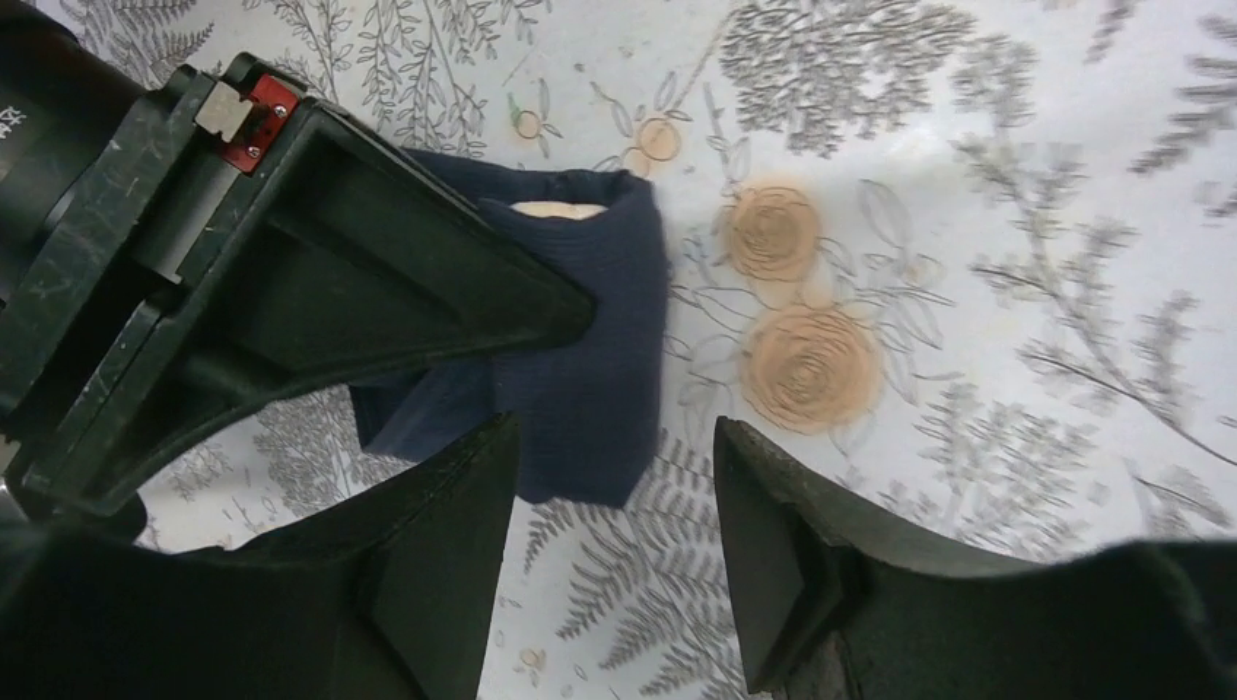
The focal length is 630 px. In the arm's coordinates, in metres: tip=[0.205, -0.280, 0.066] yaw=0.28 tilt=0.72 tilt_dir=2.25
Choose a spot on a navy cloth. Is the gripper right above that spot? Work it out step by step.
Navy cloth: pixel (581, 390)
Going straight down, the gripper lands at: (654, 394)
Error right in the image ≈ -0.018 m
Error up in the image ≈ 0.003 m
Image right, in the arm's axes = (cos(yaw), sin(yaw)) = (cos(0.28), sin(0.28)) = (0.961, 0.276)
Image up, in the arm's axes = (-sin(yaw), cos(yaw)) = (-0.276, 0.961)
Move = error right × image right + error up × image up = -0.018 × (0.961, 0.276) + 0.003 × (-0.276, 0.961) = (-0.018, -0.002) m
Goal = tip + move = (0.205, -0.280) + (-0.018, -0.002) = (0.187, -0.282) m
Distance to move = √((-0.018)² + (-0.002)²) = 0.018 m
Lined up (within 0.02 m)? 0.018 < 0.02, so yes
